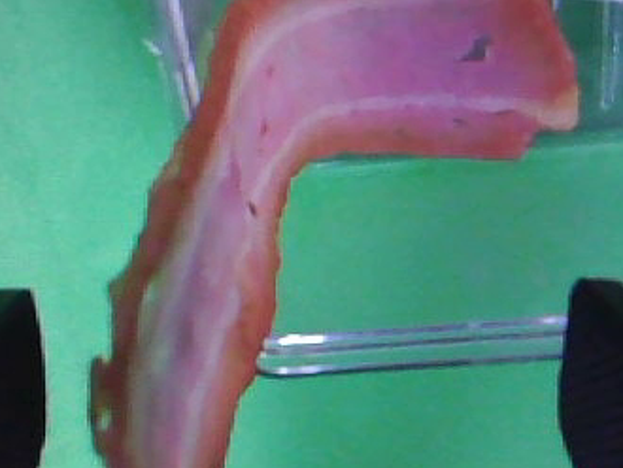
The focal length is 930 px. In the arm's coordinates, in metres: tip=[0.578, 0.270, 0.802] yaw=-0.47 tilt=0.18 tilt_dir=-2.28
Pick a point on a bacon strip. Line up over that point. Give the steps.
Bacon strip: pixel (408, 38)
Going straight down, the gripper lands at: (308, 117)
Error right in the image ≈ 0.018 m
Error up in the image ≈ 0.014 m
Image right, in the arm's axes = (cos(yaw), sin(yaw)) = (cos(-0.47), sin(-0.47)) = (0.892, -0.453)
Image up, in the arm's axes = (-sin(yaw), cos(yaw)) = (0.453, 0.892)
Move = error right × image right + error up × image up = 0.018 × (0.892, -0.453) + 0.014 × (0.453, 0.892) = (0.022, 0.004) m
Target = tip + move = (0.578, 0.270) + (0.022, 0.004) = (0.600, 0.274) m
Length of the move = √(0.022² + 0.004²) = 0.022 m
Lined up to begin with (within 0.02 m)? 0.022 ≥ 0.02, so no
